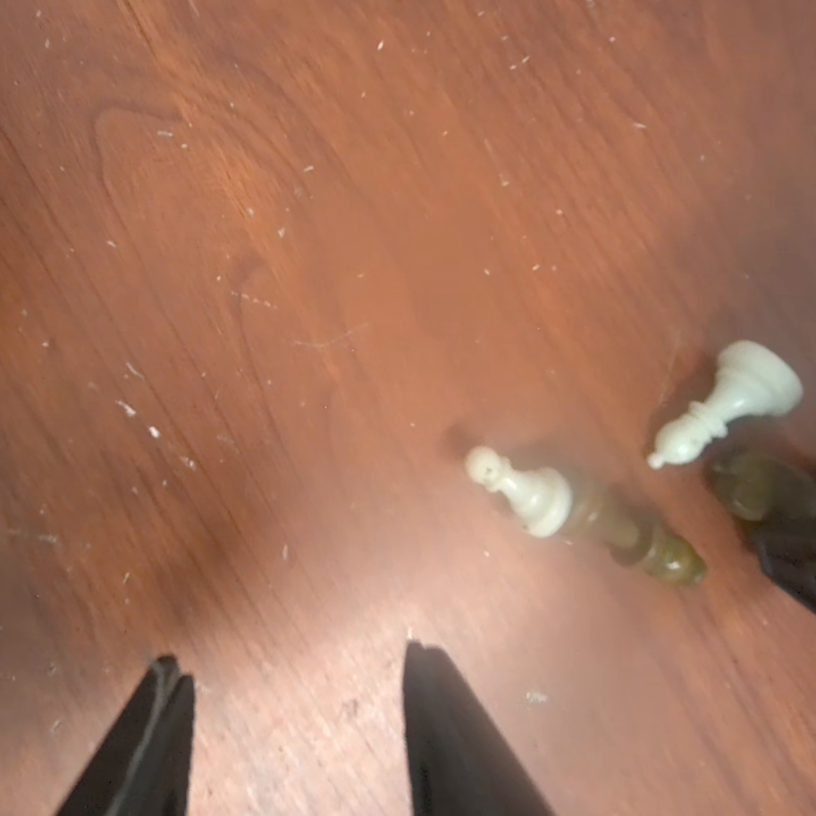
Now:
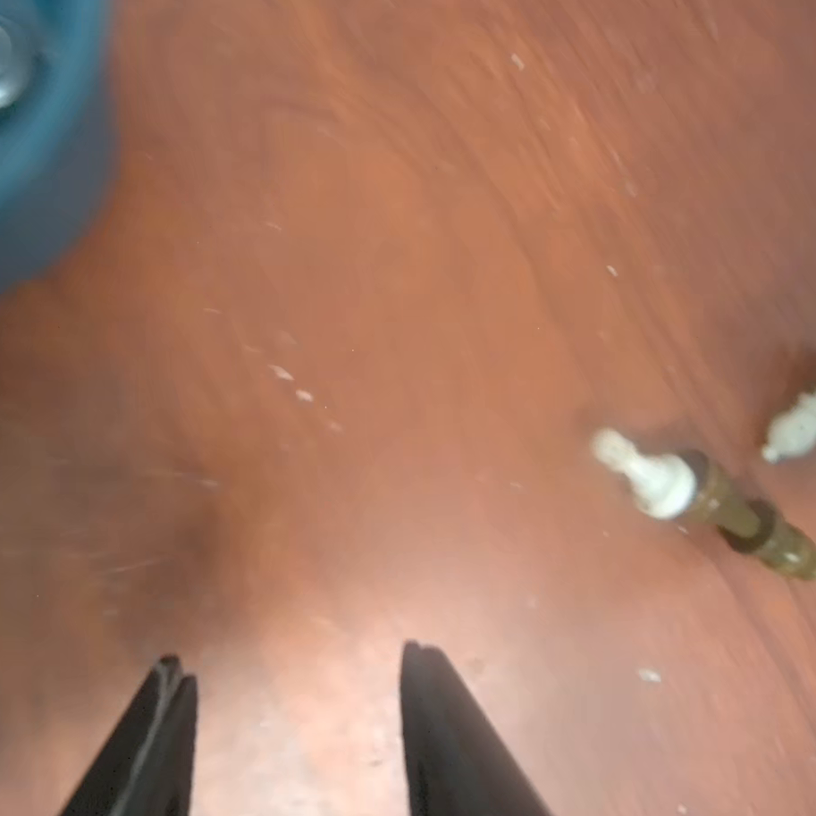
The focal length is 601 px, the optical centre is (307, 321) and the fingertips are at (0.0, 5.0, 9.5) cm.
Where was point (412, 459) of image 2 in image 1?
[276, 491]
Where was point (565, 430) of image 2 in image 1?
[441, 446]
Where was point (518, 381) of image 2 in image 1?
[389, 398]
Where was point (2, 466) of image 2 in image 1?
out of view
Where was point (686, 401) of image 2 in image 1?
[568, 406]
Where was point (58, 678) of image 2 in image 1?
out of view
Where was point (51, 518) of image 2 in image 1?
out of view
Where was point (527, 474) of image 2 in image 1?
[402, 497]
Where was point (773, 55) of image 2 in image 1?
[653, 27]
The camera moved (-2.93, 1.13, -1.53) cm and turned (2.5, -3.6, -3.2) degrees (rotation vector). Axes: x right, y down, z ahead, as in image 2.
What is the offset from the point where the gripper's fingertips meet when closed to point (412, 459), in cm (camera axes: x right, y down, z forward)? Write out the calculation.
Match in image 1: (276, 491)
Lens distortion: small
Corrected for the turn = (276, 491) rotated by (-2.5, 3.6, 3.2) degrees = (303, 518)
Shift in x = 303 − 412 = -109 px
Pixels from centre = 303 − 307 = -4 px
Depth = (focal length × move right − pixels from centre × move ahead) ÷ shift = (601 × (-2.93) − (-4) × (-1.53)) ÷ (-109) = (-1760.93 − 6.12) ÷ (-109) = -1767.05 ÷ (-109) = 16.2 cm
Right of the camera ≈ 2.8 cm
Down from the camera ≈ 3.5 cm
Offset = (right, down, depth) − fingertips = (2.8, 3.5, 16.2) − (0.0, 5.0, 9.5) = (2.8, -1.5, 6.7) cm
Would closing now pinch that exact spot? no
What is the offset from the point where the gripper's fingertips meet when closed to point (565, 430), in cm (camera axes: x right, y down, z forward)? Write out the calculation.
Match in image 1: (441, 446)
Lens distortion: small
Corrected for the turn = (441, 446) rotated by (-2.5, 3.6, 3.2) degrees = (475, 484)
Shift in x = 475 − 565 = -90 px
Pixels from centre = 475 − 307 = 168 px
Depth = (focal length × move right − pixels from centre × move ahead) ÷ shift = (601 × (-2.93) − 168 × (-1.53)) ÷ (-90) = (-1760.93 − (-257.04)) ÷ (-90) = -1503.89 ÷ (-90) = 16.7 cm
Right of the camera ≈ 7.2 cm
Down from the camera ≈ 2.8 cm
Offset = (right, down, depth) − fingertips = (7.2, 2.8, 16.7) − (0.0, 5.0, 9.5) = (7.2, -2.2, 7.2) cm
Would closing now pinch that exact spot? no
